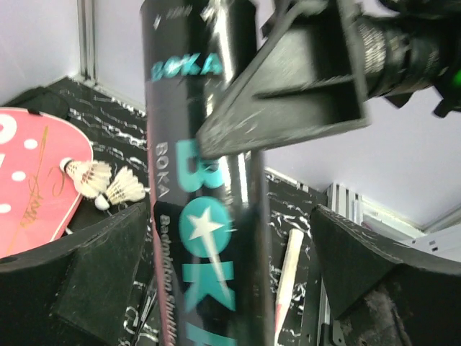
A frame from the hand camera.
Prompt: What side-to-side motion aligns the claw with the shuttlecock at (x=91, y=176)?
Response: Should be 240 millimeters left.

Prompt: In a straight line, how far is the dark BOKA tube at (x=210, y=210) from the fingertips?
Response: Around 24 millimeters to the dark BOKA tube at (x=210, y=210).

